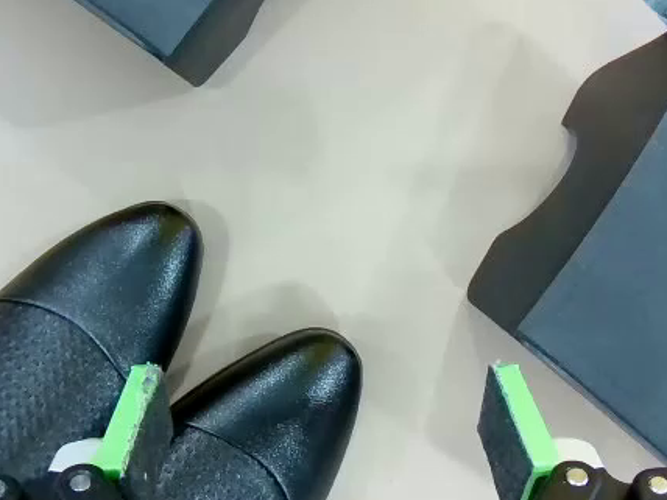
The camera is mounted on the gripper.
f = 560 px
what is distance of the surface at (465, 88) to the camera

11.6 in, roughly.

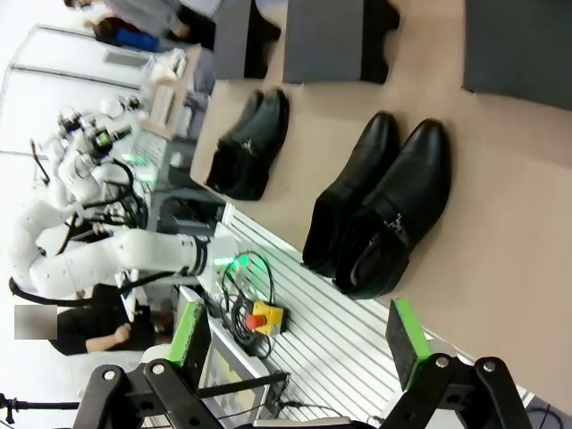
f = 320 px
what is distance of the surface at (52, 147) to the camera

57.7 in, roughly.

